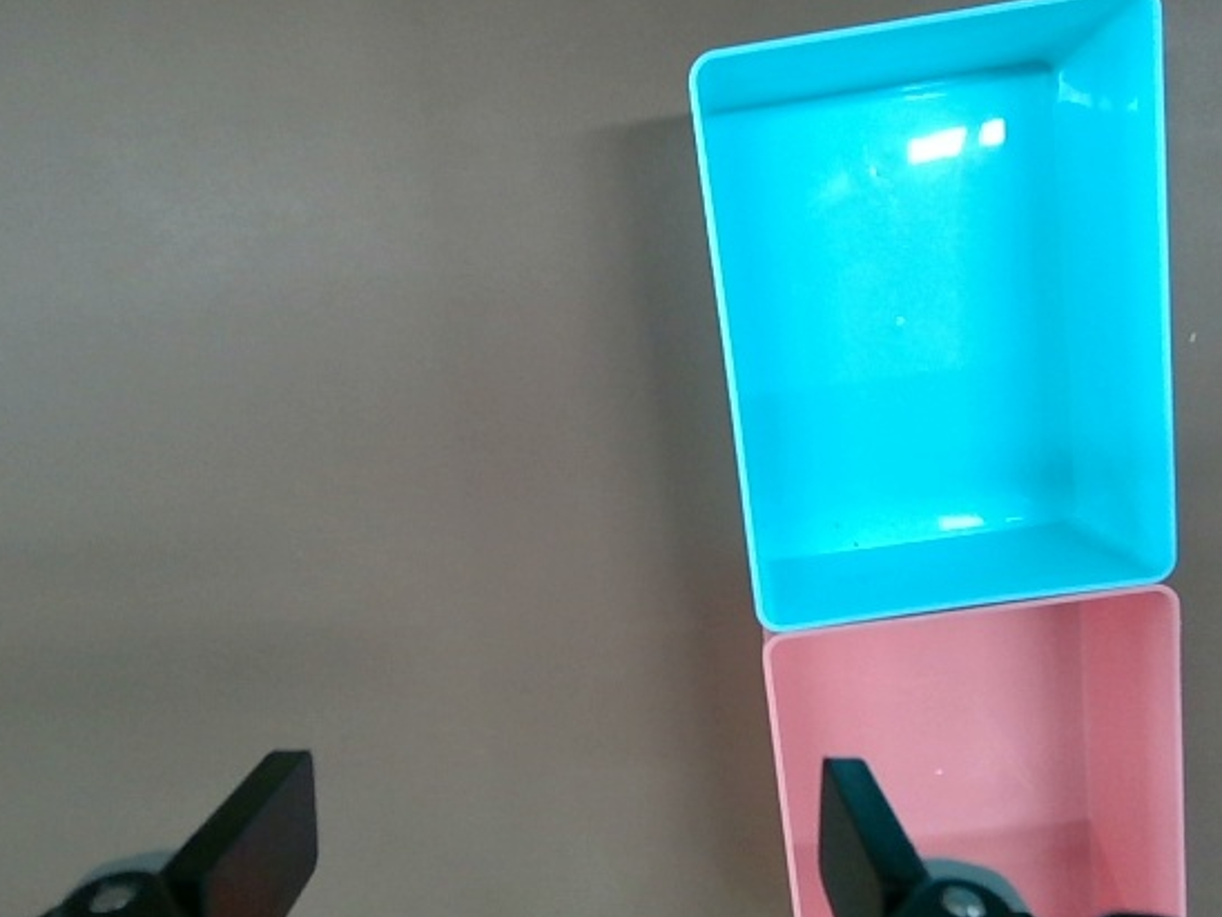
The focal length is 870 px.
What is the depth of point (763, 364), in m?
0.559
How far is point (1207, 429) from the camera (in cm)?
55.3
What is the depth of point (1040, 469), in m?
0.566
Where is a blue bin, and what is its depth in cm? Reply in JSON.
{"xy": [935, 190], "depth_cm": 53.2}
